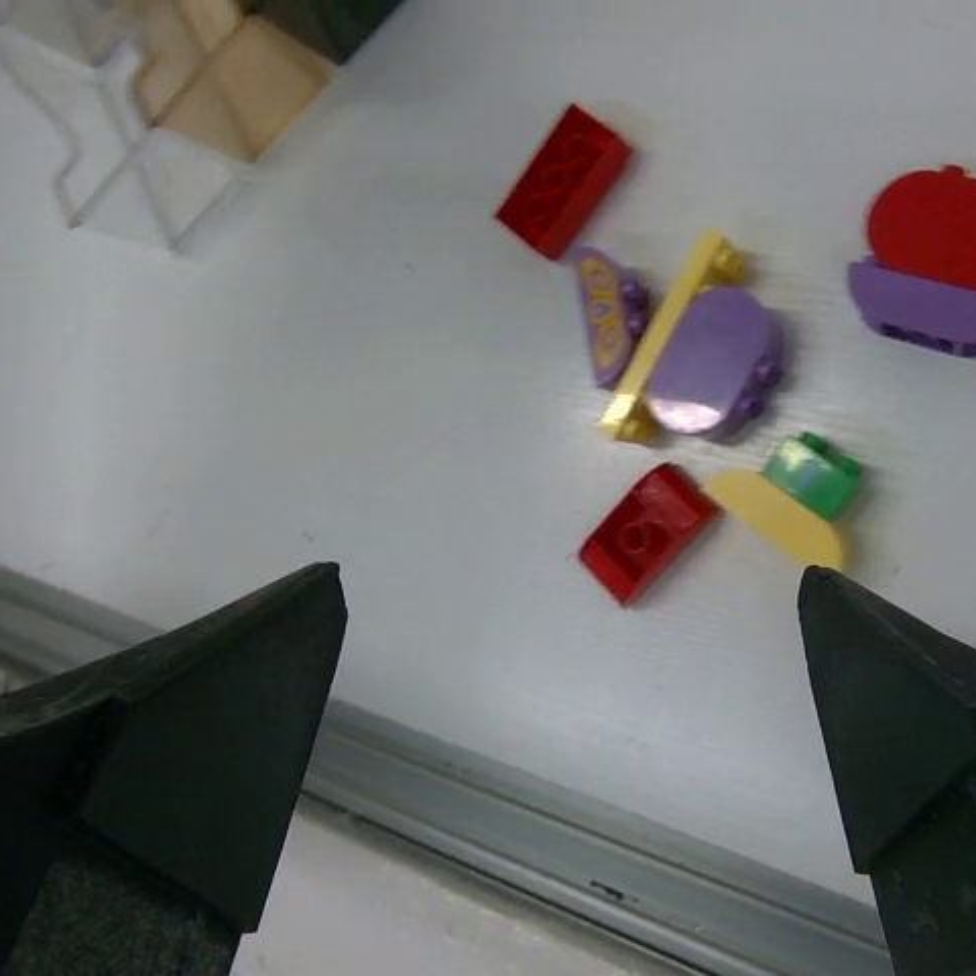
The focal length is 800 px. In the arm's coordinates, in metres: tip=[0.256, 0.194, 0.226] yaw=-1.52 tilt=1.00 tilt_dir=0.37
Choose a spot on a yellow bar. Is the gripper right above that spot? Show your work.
Yellow bar: pixel (714, 263)
Where the gripper would land: (790, 557)
Offset right in the picture ≈ -0.029 m
Offset up in the picture ≈ 0.119 m
Picture right, in the arm's axes = (cos(yaw), sin(yaw)) = (cos(-1.52), sin(-1.52)) = (0.051, -0.999)
Picture up, in the arm's axes = (-sin(yaw), cos(yaw)) = (0.999, 0.051)
Move = offset right × picture right + offset up × picture up = -0.029 × (0.051, -0.999) + 0.119 × (0.999, 0.051) = (0.117, 0.035) m
Target = tip + move = (0.256, 0.194) + (0.117, 0.035) = (0.373, 0.229) m
Distance to move = √(0.117² + 0.035²) = 0.122 m
Lined up (within 0.02 m)? 0.122 ≥ 0.02, so no
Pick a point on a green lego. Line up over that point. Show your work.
Green lego: pixel (810, 468)
Where the gripper would land: (790, 557)
Offset right in the picture ≈ 0.008 m
Offset up in the picture ≈ 0.034 m
Picture right, in the arm's axes = (cos(yaw), sin(yaw)) = (cos(-1.52), sin(-1.52)) = (0.051, -0.999)
Picture up, in the arm's axes = (-sin(yaw), cos(yaw)) = (0.999, 0.051)
Move = offset right × picture right + offset up × picture up = 0.008 × (0.051, -0.999) + 0.034 × (0.999, 0.051) = (0.034, -0.006) m
Target = tip + move = (0.256, 0.194) + (0.034, -0.006) = (0.290, 0.188) m
Distance to move = √(0.034² + (-0.006)²) = 0.035 m
Lined up to begin with (within 0.02 m)? 0.035 ≥ 0.02, so no
